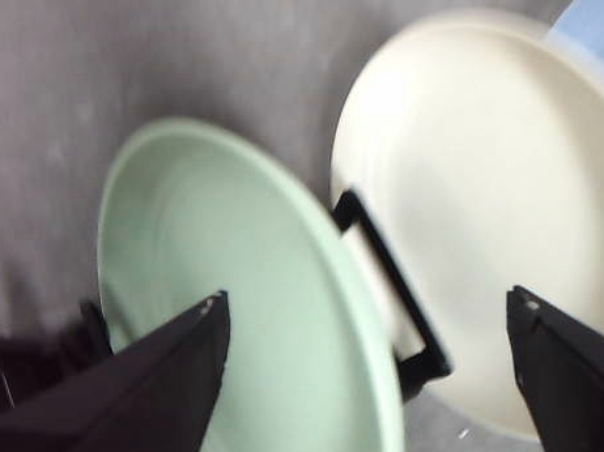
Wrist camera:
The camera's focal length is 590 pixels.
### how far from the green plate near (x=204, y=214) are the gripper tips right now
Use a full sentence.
The distance from the fingertips to the green plate is 7 inches.

